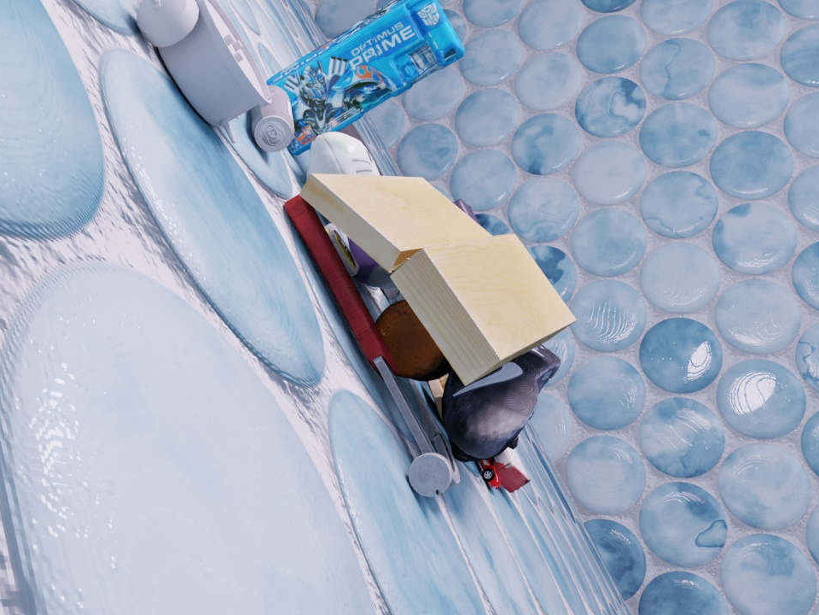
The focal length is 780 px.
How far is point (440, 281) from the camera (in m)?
0.772
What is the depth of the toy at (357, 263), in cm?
95.2
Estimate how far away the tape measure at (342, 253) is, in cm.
87.1
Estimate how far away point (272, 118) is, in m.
0.808
